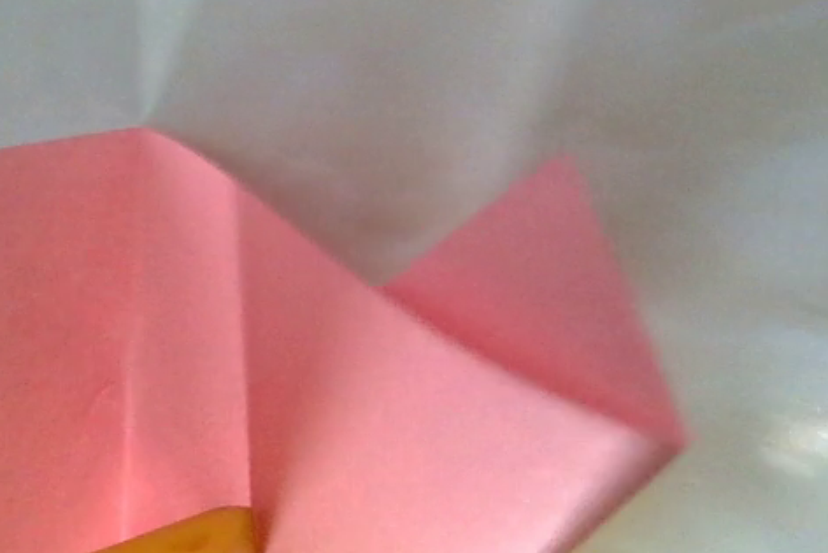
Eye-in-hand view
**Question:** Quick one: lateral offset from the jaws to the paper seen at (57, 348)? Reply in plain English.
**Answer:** From here, 4.4 centimetres to the left.

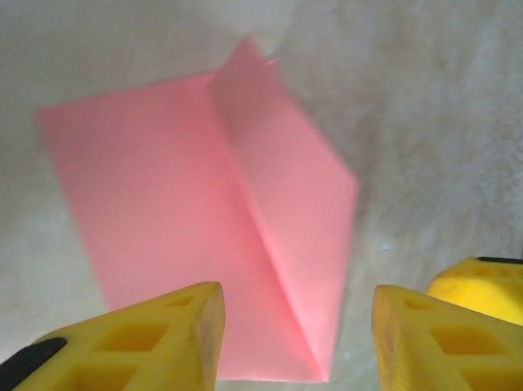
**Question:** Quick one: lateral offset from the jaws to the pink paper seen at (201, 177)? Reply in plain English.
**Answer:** From here, 4.0 centimetres to the left.

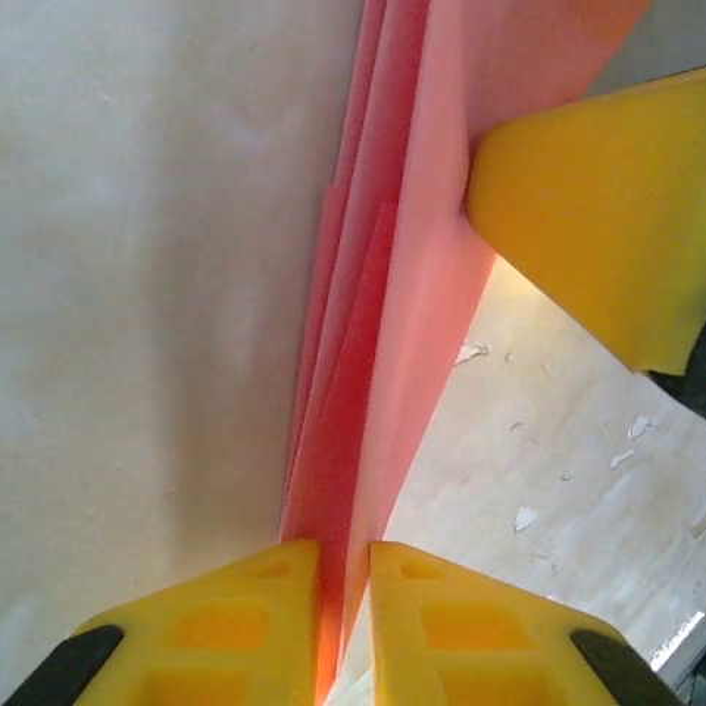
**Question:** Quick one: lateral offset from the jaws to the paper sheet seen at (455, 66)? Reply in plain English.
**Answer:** From here, 1.4 centimetres to the right.

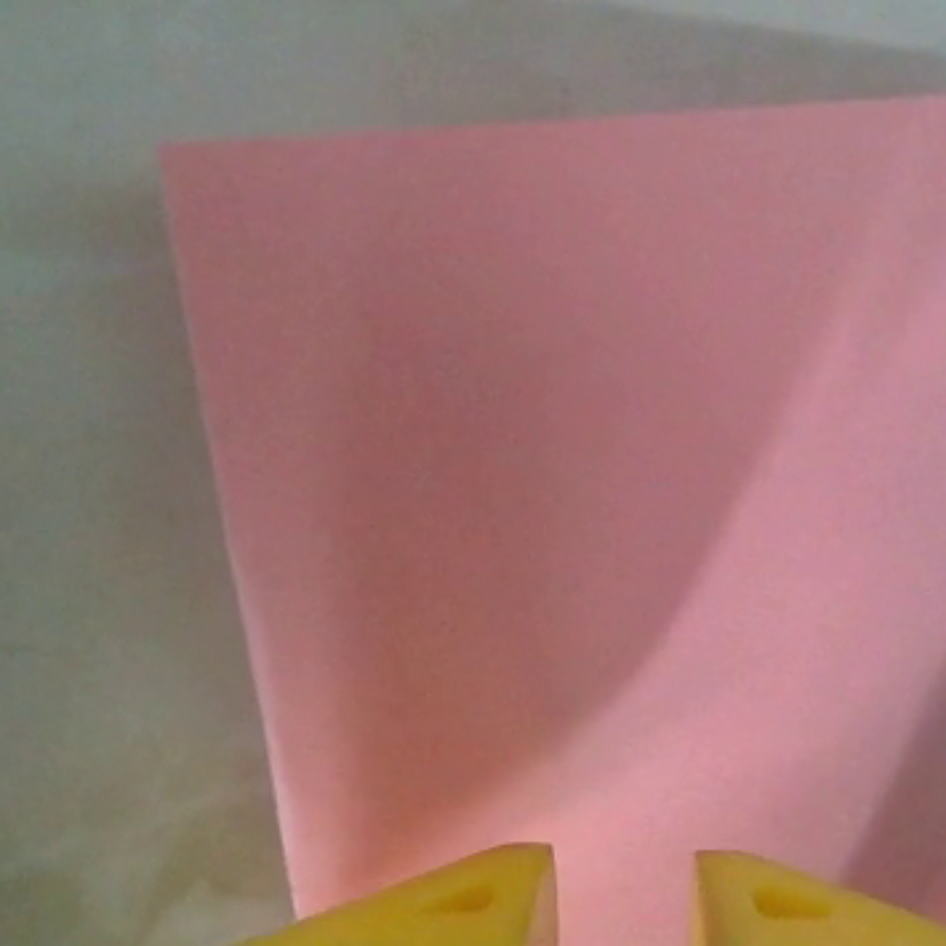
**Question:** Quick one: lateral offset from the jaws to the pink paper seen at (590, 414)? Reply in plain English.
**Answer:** From here, 0.4 centimetres to the left.

